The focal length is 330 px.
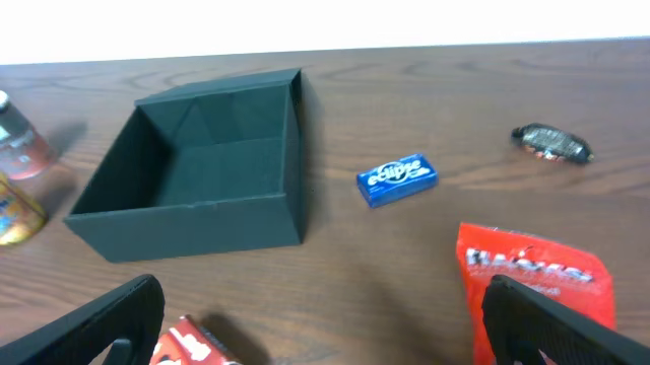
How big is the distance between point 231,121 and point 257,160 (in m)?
0.063

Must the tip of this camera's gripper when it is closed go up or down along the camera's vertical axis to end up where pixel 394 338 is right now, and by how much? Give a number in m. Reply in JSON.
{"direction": "down", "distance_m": 0.089}

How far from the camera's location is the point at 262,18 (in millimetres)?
617

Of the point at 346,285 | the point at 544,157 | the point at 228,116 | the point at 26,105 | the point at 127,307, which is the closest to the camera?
the point at 127,307

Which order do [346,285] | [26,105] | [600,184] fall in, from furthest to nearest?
[26,105] → [600,184] → [346,285]

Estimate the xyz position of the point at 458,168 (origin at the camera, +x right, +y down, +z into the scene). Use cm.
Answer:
(15.5, -1.4, 37.3)

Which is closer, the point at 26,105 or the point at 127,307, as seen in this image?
the point at 127,307

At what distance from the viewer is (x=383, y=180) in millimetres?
342

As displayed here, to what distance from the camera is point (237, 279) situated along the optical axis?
0.310 metres

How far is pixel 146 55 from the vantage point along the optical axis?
721mm

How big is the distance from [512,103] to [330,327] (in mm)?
378

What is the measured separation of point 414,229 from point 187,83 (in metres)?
0.462

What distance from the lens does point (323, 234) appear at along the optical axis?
1.095 ft

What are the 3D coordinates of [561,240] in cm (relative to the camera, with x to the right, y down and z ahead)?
(21.7, 5.5, 29.7)

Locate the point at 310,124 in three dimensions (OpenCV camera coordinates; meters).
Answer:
(-0.016, -0.080, 0.465)

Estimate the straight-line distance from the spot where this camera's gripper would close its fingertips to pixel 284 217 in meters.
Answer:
0.200

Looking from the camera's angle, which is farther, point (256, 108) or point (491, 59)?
point (491, 59)

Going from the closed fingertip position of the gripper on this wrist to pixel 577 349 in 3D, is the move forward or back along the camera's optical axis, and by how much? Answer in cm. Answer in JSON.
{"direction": "back", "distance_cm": 2.9}

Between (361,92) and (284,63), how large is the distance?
0.182 m

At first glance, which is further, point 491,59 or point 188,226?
point 491,59

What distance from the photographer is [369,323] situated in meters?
0.267

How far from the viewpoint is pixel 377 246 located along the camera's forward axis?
31.6 cm

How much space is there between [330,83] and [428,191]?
0.267 m

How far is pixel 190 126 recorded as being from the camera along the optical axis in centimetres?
43.3

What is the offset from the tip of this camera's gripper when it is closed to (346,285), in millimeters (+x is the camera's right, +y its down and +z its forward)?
(22, 58, 198)

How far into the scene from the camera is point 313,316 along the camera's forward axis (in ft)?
0.910

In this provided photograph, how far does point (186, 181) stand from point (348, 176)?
0.669ft
